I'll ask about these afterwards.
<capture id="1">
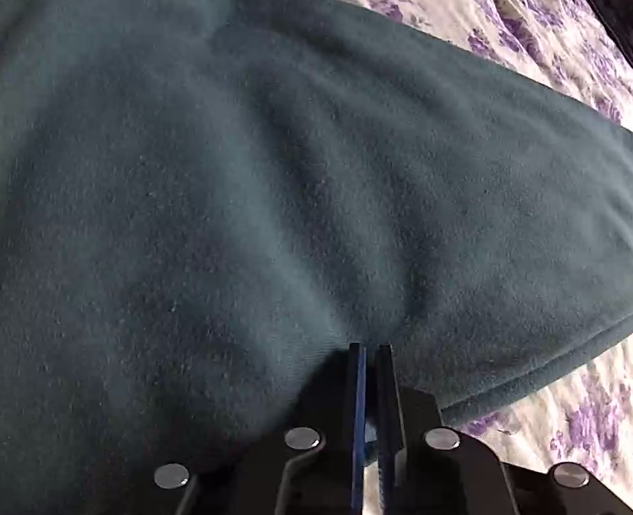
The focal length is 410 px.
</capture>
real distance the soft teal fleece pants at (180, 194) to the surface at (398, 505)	3.6 inches
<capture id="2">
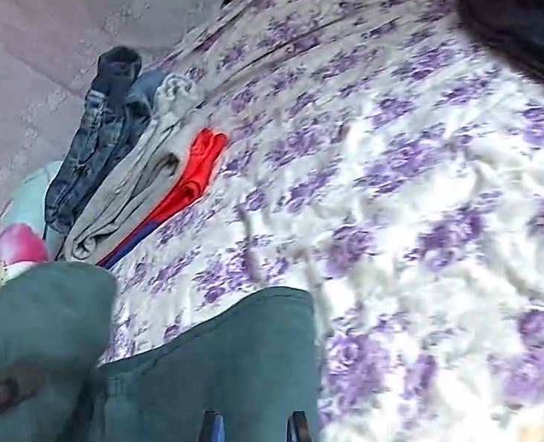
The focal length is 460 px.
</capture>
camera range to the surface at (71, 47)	31.3 inches
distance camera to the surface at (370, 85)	17.9 inches
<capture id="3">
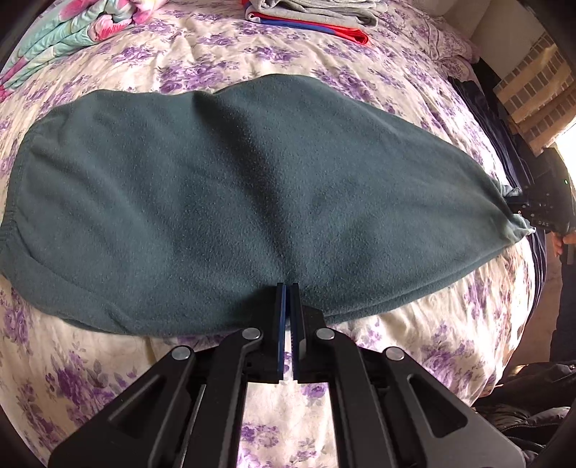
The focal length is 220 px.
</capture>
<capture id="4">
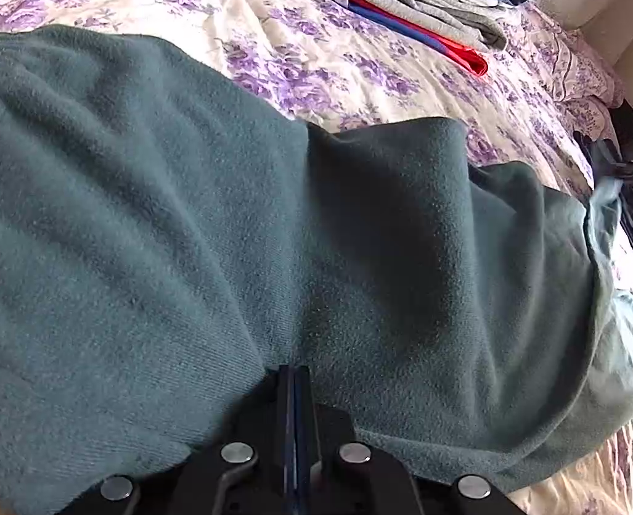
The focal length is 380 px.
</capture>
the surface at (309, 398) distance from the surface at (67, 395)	2.3 inches
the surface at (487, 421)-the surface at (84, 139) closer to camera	the surface at (84, 139)
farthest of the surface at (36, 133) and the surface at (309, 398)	the surface at (309, 398)
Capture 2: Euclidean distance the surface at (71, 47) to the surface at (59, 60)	1.6 inches
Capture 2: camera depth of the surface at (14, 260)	26.4 inches
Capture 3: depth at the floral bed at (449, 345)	4.8 inches
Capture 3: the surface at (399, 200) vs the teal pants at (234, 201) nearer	the teal pants at (234, 201)
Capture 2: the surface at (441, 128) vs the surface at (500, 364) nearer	the surface at (500, 364)
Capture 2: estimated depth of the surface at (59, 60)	31.8 inches
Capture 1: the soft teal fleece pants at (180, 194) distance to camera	4.2 inches
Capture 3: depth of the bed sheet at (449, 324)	5.0 inches
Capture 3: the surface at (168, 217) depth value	4.1 inches
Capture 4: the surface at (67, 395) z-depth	2.3 inches
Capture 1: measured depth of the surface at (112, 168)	4.0 inches
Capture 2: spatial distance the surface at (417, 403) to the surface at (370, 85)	13.9 inches
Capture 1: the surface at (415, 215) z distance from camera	5.2 inches
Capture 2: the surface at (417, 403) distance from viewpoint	7.1 inches
